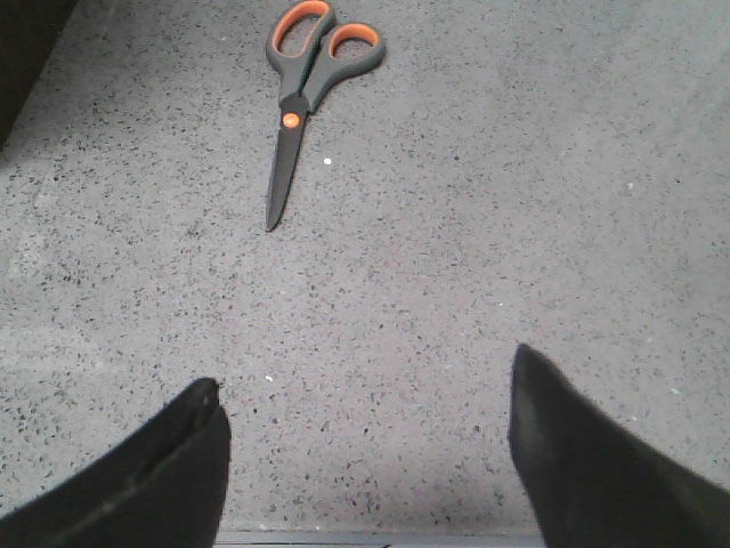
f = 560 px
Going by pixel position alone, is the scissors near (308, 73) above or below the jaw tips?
Above

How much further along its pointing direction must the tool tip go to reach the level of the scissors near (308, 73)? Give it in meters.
~0.292 meters

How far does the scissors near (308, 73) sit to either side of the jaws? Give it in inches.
Left by 1.6 inches

